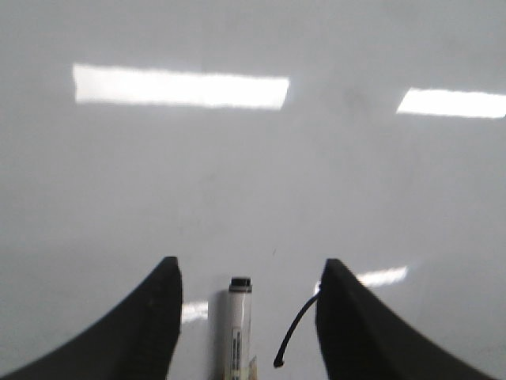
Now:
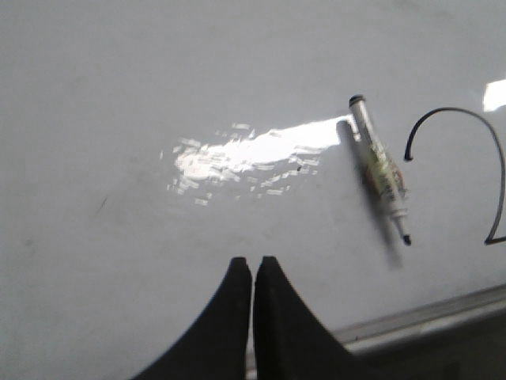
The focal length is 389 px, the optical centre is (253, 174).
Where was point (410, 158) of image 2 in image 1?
[281, 364]
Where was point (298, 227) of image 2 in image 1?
out of view
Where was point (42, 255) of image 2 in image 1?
out of view
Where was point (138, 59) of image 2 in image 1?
out of view
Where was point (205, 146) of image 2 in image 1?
out of view
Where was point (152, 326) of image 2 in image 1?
out of view
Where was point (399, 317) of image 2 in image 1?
out of view
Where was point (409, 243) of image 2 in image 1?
out of view
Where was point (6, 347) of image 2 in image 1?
out of view
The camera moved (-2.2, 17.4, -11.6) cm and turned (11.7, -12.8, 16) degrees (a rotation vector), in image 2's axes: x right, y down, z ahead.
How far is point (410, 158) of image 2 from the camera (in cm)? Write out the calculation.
In image 1: (281, 364)
Lens distortion: small
Corrected for the turn = (281, 364) rotated by (-11.7, 12.8, -16) degrees = (457, 458)
Disparity in y = 458 − 158 = 300 px
Pixels from centre = 458 − 174 = 284 px
Depth = (focal length × move down − pixels from centre × move ahead) ÷ disparity = (389 × 17.4 − 284 × (-11.6)) ÷ 300 = (6768.6 − (-3294.4)) ÷ 300 = 10063 ÷ 300 = 33.5 cm
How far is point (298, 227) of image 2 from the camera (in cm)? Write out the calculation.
In image 1: out of view, so can't triangulate
Estimated depth ≈ 29.6 cm
